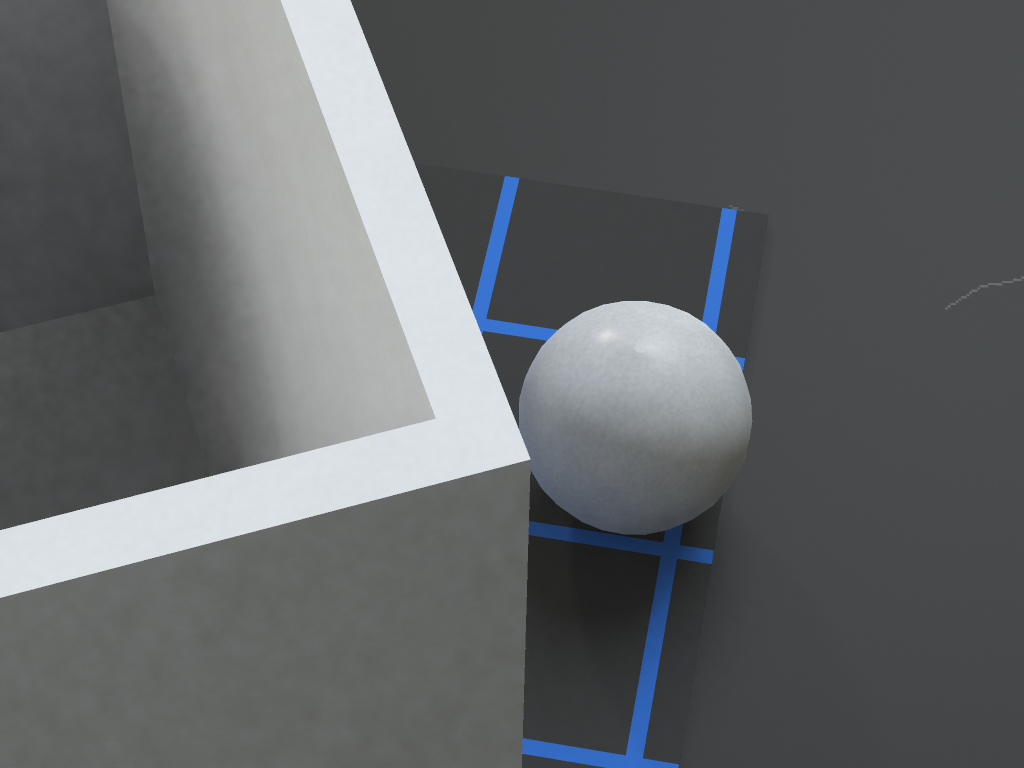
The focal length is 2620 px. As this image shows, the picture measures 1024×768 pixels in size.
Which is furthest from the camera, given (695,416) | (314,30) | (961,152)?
(961,152)

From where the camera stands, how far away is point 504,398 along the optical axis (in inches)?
8.03

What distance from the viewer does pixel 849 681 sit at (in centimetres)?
44.3

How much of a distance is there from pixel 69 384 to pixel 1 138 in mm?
53

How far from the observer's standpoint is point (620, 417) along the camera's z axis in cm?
42.8

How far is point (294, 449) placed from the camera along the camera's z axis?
12.24 inches

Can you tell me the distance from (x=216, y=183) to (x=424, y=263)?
11.5cm

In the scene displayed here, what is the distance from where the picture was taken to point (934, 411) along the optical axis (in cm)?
47.6

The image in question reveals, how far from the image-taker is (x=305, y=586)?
20.5 centimetres

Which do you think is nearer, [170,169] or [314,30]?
[314,30]

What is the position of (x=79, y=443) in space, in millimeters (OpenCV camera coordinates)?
(-76, 11, 464)

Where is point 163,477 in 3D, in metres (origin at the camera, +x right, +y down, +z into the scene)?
(-0.061, 0.016, 0.460)

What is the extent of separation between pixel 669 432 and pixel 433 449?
0.229m

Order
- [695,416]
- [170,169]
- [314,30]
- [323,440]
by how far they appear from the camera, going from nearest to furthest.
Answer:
[314,30] < [323,440] < [170,169] < [695,416]

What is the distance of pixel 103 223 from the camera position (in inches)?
18.23

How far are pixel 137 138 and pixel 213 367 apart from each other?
5.4cm

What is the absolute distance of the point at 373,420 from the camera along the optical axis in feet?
0.780

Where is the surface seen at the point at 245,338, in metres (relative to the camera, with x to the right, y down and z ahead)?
(-0.034, -0.006, 0.336)

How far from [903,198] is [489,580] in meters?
0.306

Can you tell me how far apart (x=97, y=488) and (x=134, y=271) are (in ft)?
0.140

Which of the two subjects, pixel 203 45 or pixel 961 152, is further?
pixel 961 152

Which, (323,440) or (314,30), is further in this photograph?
(323,440)

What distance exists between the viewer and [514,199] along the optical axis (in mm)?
501
